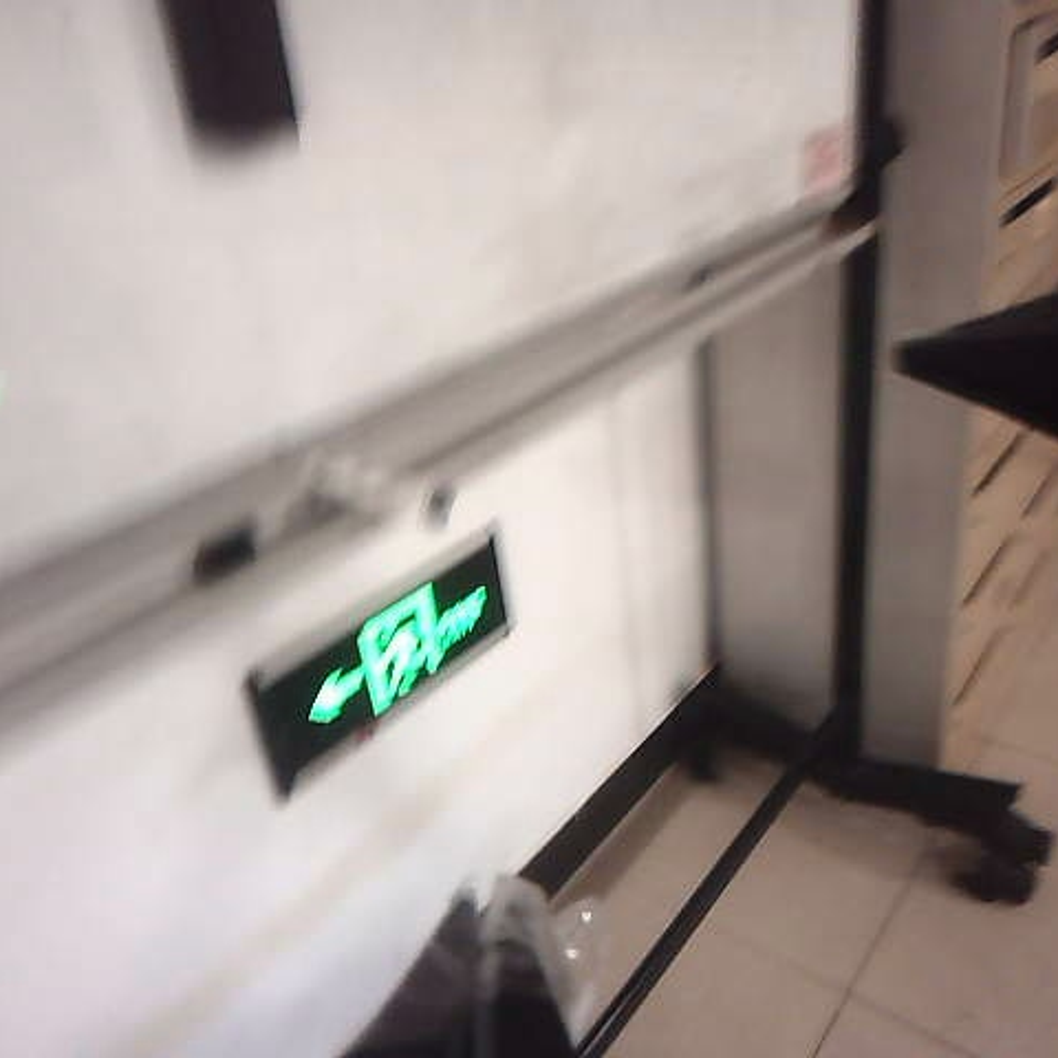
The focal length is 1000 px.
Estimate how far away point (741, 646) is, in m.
1.697
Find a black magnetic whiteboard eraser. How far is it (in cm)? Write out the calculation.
Position in the image: (230, 62)
Endpoints: (177, 80), (287, 54)
Size in the image = sqrt((287 - 177)^2 + (80 - 54)^2) = 113 px
True size ≈ 5.7 cm
Depth = focal length * true size / size in the image = 1000 * 5.7 / 113 = 50.4 cm
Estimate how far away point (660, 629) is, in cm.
164.7
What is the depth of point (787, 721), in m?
1.663
